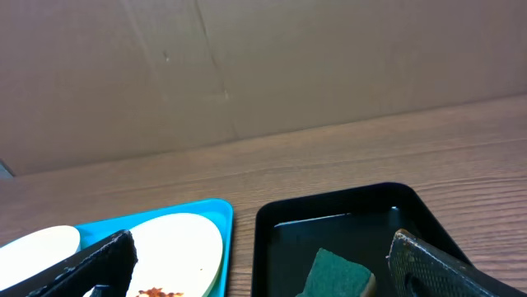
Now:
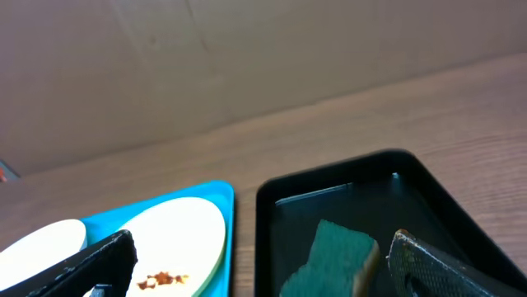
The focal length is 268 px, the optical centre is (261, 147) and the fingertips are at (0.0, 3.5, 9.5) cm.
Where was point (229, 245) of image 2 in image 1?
[225, 265]
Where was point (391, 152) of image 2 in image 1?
[391, 185]
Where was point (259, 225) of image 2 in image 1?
[258, 248]
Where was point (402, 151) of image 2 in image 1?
[402, 186]
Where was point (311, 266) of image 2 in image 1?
[308, 294]
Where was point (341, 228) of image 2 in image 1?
[339, 259]
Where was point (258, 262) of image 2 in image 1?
[255, 286]
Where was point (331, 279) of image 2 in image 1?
out of view
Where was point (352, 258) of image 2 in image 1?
[349, 289]
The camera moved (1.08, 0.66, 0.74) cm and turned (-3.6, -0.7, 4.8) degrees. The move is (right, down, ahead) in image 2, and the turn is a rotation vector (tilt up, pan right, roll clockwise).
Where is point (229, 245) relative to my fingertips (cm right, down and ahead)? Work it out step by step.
Same point in image 1: (225, 265)
Lens distortion: small
With the camera's turn undone = (225, 265) rotated by (3.6, 0.7, -4.8) degrees = (238, 248)
Shift in x = 238 - 229 = 9 px, too small to triangulate
Depth: about 30.5 cm
Right of the camera = (x - centre x) * depth / focal length = (229 - 261) * 30.5 / 268 = -3.6 cm
Down from the camera = (y - centre y) * depth / focal length = (245 - 147) * 30.5 / 268 = 11.2 cm
From the fingertips = (right, down, depth) - fingertips = (-3.6, 11.2, 30.5) - (0.0, 3.5, 9.5) = (-3.6, 7.7, 21.0) cm
Between the fingers? no
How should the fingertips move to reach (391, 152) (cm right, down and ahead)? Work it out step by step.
Same point in image 1: (391, 185)
Lens distortion: small
With the camera's turn undone = (391, 185) rotated by (3.6, 0.7, -4.8) degrees = (396, 157)
Shift in x = 396 - 391 = 5 px, too small to triangulate
Depth: about 31.2 cm
Right of the camera: about 15.3 cm
Down from the camera: about 0.6 cm
From the fingertips = (right, down, depth) - fingertips = (15.3, 0.6, 31.2) - (0.0, 3.5, 9.5) = (15.3, -2.9, 21.7) cm
Between the fingers? no
